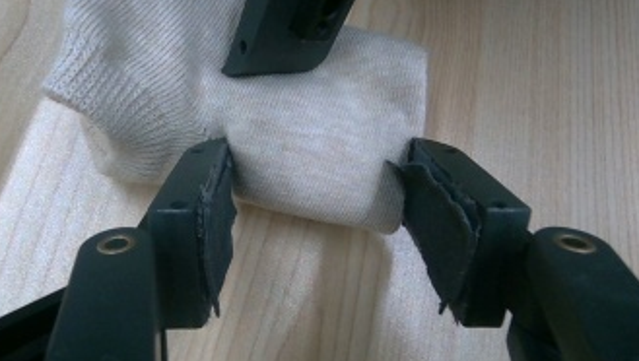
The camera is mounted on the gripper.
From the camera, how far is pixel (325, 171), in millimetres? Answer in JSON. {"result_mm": 91}
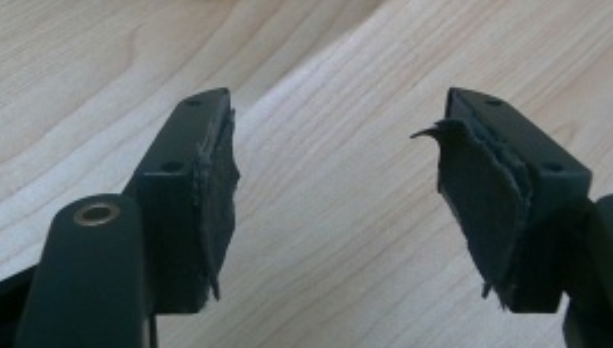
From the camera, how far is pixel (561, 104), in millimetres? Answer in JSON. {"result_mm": 183}
